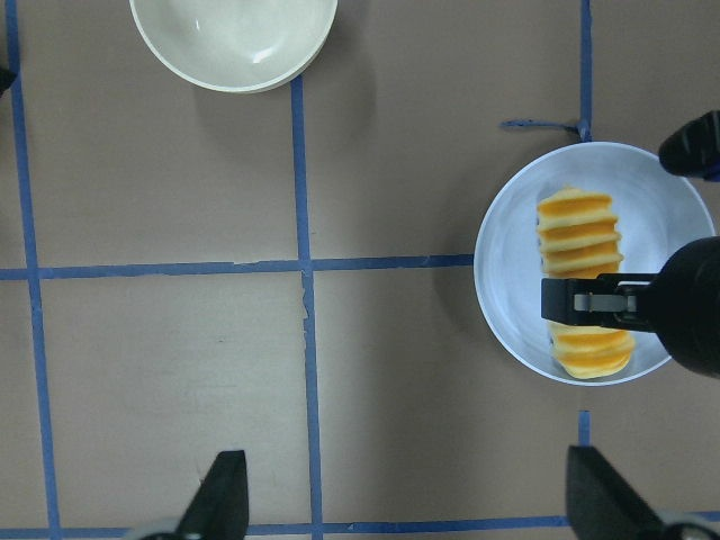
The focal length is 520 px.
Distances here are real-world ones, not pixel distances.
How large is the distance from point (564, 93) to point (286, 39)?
0.238 metres

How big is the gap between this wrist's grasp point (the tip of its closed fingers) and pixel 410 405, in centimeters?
31.4

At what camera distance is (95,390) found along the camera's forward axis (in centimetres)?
46.8

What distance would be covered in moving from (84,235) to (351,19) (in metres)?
0.296

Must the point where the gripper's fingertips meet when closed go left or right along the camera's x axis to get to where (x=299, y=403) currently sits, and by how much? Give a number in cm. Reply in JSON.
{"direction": "left", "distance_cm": 6.9}

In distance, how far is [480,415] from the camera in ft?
1.531

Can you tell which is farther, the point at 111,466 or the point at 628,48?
the point at 111,466

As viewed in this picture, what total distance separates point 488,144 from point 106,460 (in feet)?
1.453

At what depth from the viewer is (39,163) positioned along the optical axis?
1.482 ft

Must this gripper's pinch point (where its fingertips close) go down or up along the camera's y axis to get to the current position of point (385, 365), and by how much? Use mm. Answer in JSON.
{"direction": "down", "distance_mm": 25}

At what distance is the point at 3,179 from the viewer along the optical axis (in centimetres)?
45.3

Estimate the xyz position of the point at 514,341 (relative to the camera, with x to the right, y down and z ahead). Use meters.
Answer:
(0.128, 0.059, 0.442)

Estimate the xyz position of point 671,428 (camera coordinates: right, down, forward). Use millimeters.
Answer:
(276, 140, 466)

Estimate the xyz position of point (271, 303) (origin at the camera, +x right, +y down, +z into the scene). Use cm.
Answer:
(-8.1, 2.7, 46.0)

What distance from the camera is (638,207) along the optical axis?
1.474 ft

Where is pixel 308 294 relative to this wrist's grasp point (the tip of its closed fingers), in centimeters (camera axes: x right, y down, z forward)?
(-6.0, -3.8, 29.9)

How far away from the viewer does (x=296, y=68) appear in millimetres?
381

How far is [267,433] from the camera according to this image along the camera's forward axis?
470 mm

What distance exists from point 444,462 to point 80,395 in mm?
334

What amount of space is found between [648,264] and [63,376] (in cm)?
52.7

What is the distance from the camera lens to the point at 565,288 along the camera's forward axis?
310mm

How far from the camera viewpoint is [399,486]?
472 mm

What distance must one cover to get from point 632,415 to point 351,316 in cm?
26.7

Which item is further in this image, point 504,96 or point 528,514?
point 528,514

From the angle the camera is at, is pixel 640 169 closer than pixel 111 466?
Yes
